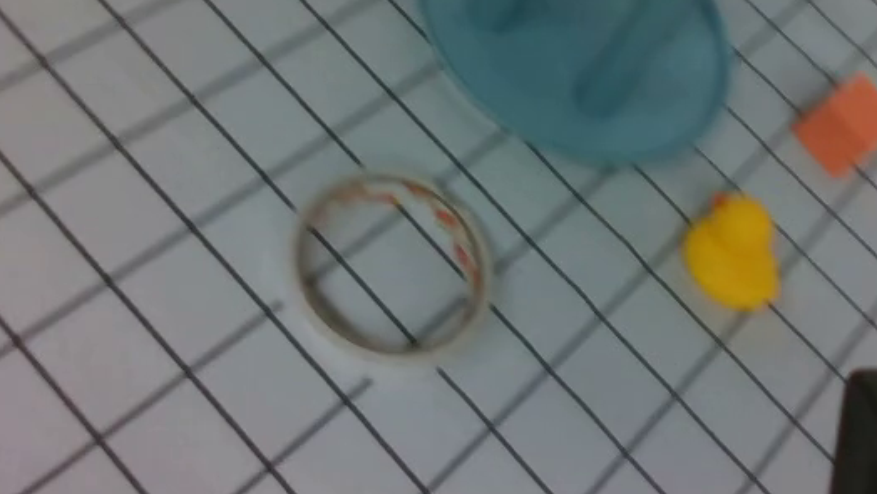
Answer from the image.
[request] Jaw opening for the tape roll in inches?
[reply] around 3.4 inches
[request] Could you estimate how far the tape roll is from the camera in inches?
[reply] around 18.2 inches
